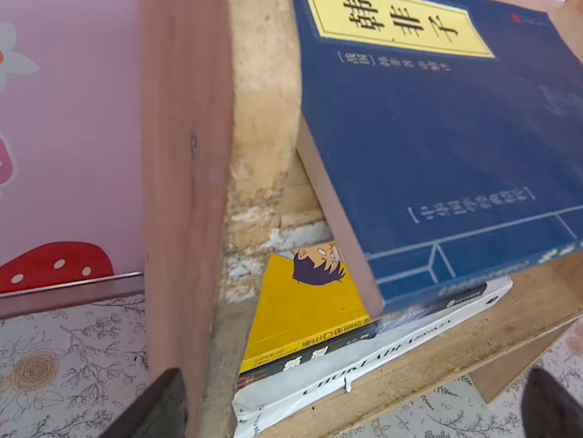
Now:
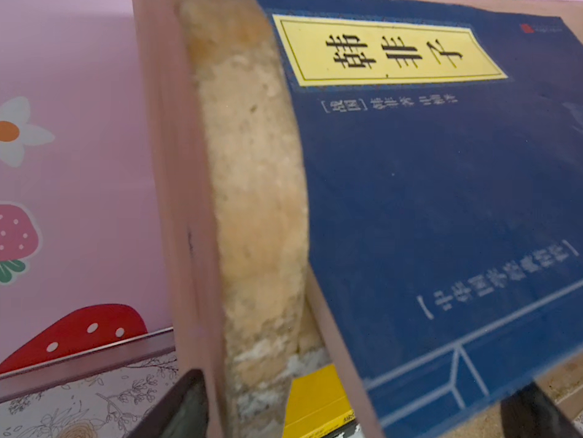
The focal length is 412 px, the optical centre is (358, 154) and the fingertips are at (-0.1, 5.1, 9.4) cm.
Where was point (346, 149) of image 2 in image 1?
[356, 92]
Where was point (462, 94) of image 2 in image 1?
[455, 65]
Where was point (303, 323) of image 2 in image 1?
[288, 200]
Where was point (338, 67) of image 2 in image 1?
[352, 26]
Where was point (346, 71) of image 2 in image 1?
[359, 30]
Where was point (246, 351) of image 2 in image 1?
[241, 213]
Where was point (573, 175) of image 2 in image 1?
[538, 141]
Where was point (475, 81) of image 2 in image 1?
[467, 56]
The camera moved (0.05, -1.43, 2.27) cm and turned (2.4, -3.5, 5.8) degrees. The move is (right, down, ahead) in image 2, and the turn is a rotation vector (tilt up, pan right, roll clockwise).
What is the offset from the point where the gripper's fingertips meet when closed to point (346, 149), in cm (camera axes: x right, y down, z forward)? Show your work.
Same point in image 1: (356, 92)
Lens distortion: small, but non-square pixels can throw off triangulation
Depth by eye ≈ 11.1 cm
Right of the camera = (x - centre x) × depth / focal length = (346 - 358) × 11.1 / 412 = -0.3 cm
Down from the camera = (y - centre y) × depth / focal length = (149 - 154) × 11.1 / 412 = -0.1 cm
Offset = (right, down, depth) - fingertips = (-0.3, -0.1, 11.1) - (-0.1, 5.1, 9.4) = (-0.2, -5.2, 1.7) cm
Between the fingers? no
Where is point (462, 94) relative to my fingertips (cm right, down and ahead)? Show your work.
Same point in image 1: (455, 65)
Lens distortion: small, but non-square pixels can throw off triangulation
Depth by eye ≈ 14.8 cm
Right of the camera ≈ 3.8 cm
Down from the camera ≈ -2.0 cm
Offset = (right, down, depth) - fingertips = (3.8, -2.0, 14.8) - (-0.1, 5.1, 9.4) = (3.9, -7.1, 5.4) cm
Between the fingers? no
